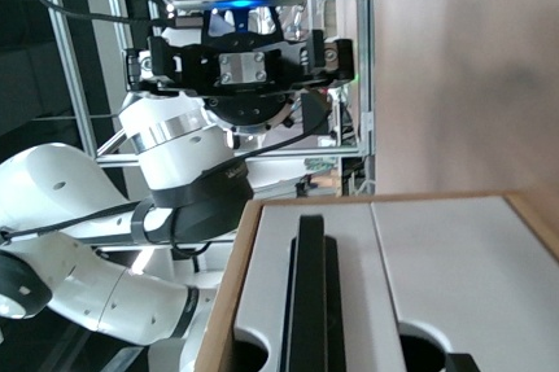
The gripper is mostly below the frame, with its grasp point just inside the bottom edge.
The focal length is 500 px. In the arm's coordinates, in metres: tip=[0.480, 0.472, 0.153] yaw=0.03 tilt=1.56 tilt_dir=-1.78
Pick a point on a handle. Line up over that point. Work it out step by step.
Handle: pixel (306, 354)
Going straight down, the gripper lands: right of the image
Offset right in the image ≈ 0.000 m
Offset up in the image ≈ -0.018 m
Image right, in the arm's axes = (cos(yaw), sin(yaw)) = (cos(0.03), sin(0.03)) = (1.000, 0.030)
Image up, in the arm's axes = (-sin(yaw), cos(yaw)) = (-0.030, 1.000)
Move = offset right × image right + offset up × image up = 0.000 × (1.000, 0.030) + (-0.018) × (-0.030, 1.000) = (0.001, -0.018) m
New position = tip + move = (0.480, 0.472) + (0.001, -0.018) = (0.481, 0.454) m
Distance to move = √(0.001² + (-0.018)²) = 0.018 m
Lined up already (within 0.02 m)? 0.018 < 0.02, so yes
